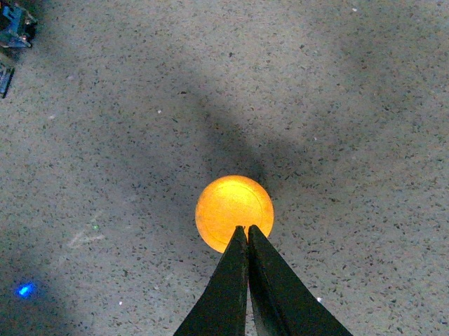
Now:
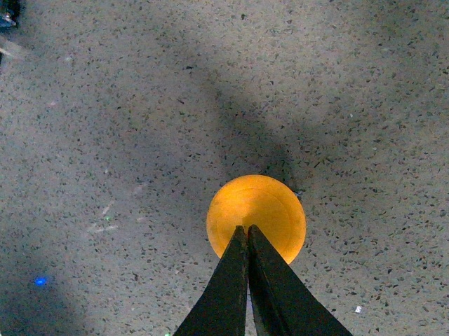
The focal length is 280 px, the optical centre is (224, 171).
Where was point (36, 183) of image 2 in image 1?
[36, 186]
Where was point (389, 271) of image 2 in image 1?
[343, 268]
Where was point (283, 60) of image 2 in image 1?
[262, 91]
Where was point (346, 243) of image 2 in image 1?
[309, 243]
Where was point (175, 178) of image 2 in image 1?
[166, 186]
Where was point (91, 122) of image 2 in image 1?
[93, 134]
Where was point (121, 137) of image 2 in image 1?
[120, 148]
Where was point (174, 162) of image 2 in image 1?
[166, 171]
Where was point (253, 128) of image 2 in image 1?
[235, 145]
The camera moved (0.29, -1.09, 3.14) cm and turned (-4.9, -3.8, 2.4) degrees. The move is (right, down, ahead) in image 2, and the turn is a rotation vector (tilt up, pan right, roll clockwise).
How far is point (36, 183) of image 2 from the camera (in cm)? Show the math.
In image 1: (36, 186)
Lens distortion: small
Without the rotation = (36, 186) rotated by (4.9, 3.8, -2.4) degrees = (62, 169)
Shift in x = 62 - 36 = 26 px
Pixels from centre = 62 - 224 = -162 px
Depth = (focal length * move right - pixels from centre * move ahead) / shift = (280 * 0.29 - (-162) * 3.14) / 26 = (81.2 - (-508.68)) / 26 = 589.88 / 26 = 22.7 cm
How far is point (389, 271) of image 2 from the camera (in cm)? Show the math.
In image 1: (343, 268)
Lens distortion: small
Without the rotation = (343, 268) rotated by (4.9, 3.8, -2.4) degrees = (366, 239)
Shift in y = 239 - 271 = -32 px
Pixels from centre = 239 - 171 = 68 px
Depth = (focal length * move down - pixels from centre * move ahead) / shift = (280 * (-1.09) - 68 * 3.14) / (-32) = (-305.2 - 213.52) / (-32) = -518.72 / (-32) = 16.2 cm
